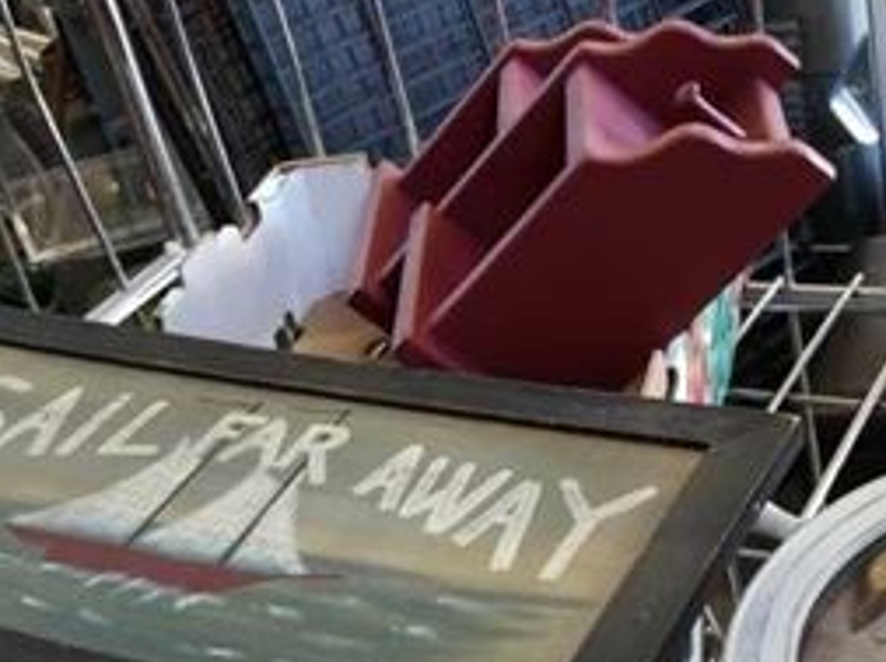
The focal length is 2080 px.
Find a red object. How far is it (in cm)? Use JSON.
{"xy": [586, 204], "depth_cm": 131.0}
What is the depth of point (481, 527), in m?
1.16
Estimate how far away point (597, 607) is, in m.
1.09
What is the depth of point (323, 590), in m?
1.14
